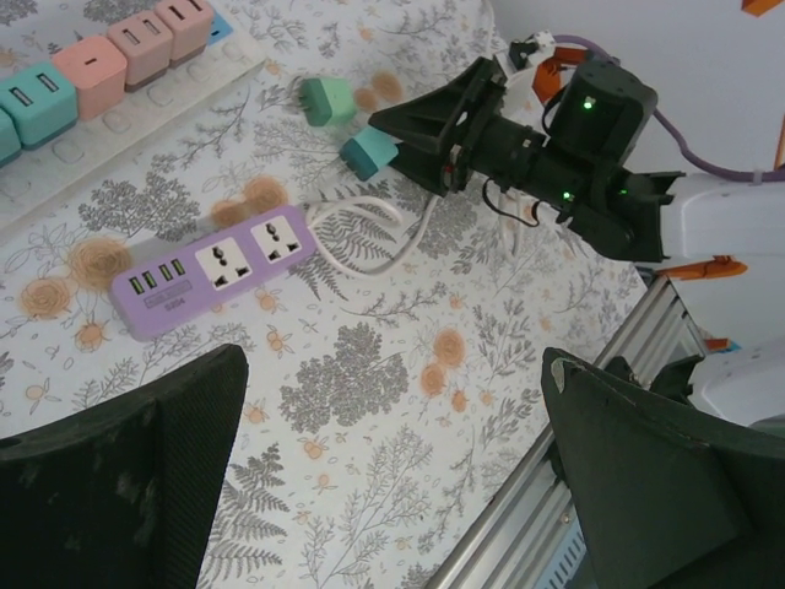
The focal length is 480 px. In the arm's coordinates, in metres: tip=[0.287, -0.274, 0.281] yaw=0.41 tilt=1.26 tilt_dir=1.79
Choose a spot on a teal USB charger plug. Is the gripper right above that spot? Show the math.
Teal USB charger plug: at (37, 97)
Spot straight below the gripper: (216, 417)
Error right in the image ≈ -0.145 m
Error up in the image ≈ 0.175 m
Image right, in the arm's axes = (cos(yaw), sin(yaw)) = (cos(0.41), sin(0.41)) = (0.917, 0.399)
Image up, in the arm's axes = (-sin(yaw), cos(yaw)) = (-0.399, 0.917)
Move = error right × image right + error up × image up = -0.145 × (0.917, 0.399) + 0.175 × (-0.399, 0.917) = (-0.203, 0.103) m
Goal = tip + move = (0.287, -0.274) + (-0.203, 0.103) = (0.084, -0.171) m
Length of the move = √((-0.203)² + 0.103²) = 0.228 m
Lined up (within 0.02 m)? 0.228 ≥ 0.02, so no
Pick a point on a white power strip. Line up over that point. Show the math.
White power strip: at (47, 174)
Spot straight below the gripper: (216, 417)
Error right in the image ≈ -0.139 m
Error up in the image ≈ 0.150 m
Image right, in the arm's axes = (cos(yaw), sin(yaw)) = (cos(0.41), sin(0.41)) = (0.917, 0.399)
Image up, in the arm's axes = (-sin(yaw), cos(yaw)) = (-0.399, 0.917)
Move = error right × image right + error up × image up = -0.139 × (0.917, 0.399) + 0.150 × (-0.399, 0.917) = (-0.187, 0.082) m
Goal = tip + move = (0.287, -0.274) + (-0.187, 0.082) = (0.100, -0.192) m
Length of the move = √((-0.187)² + 0.082²) = 0.204 m
Lined up to begin with (within 0.02 m)? 0.204 ≥ 0.02, so no
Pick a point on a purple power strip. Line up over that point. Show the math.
Purple power strip: at (169, 288)
Spot straight below the gripper: (216, 417)
Error right in the image ≈ -0.051 m
Error up in the image ≈ 0.085 m
Image right, in the arm's axes = (cos(yaw), sin(yaw)) = (cos(0.41), sin(0.41)) = (0.917, 0.399)
Image up, in the arm's axes = (-sin(yaw), cos(yaw)) = (-0.399, 0.917)
Move = error right × image right + error up × image up = -0.051 × (0.917, 0.399) + 0.085 × (-0.399, 0.917) = (-0.081, 0.058) m
Goal = tip + move = (0.287, -0.274) + (-0.081, 0.058) = (0.206, -0.216) m
Length of the move = √((-0.081)² + 0.058²) = 0.100 m
Lined up to begin with (within 0.02 m)? 0.100 ≥ 0.02, so no
